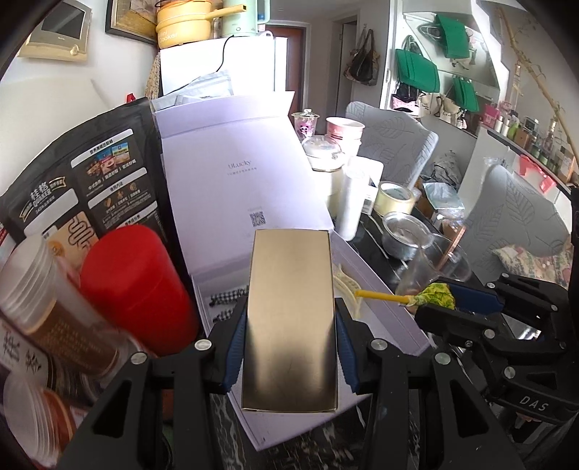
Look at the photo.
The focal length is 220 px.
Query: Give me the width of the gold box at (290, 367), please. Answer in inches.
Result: Around 1.6 in.
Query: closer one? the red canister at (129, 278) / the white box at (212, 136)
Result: The red canister.
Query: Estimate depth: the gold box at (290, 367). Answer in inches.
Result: Around 3.6 in.
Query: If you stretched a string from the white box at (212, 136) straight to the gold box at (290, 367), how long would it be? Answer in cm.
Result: Around 33.5 cm.
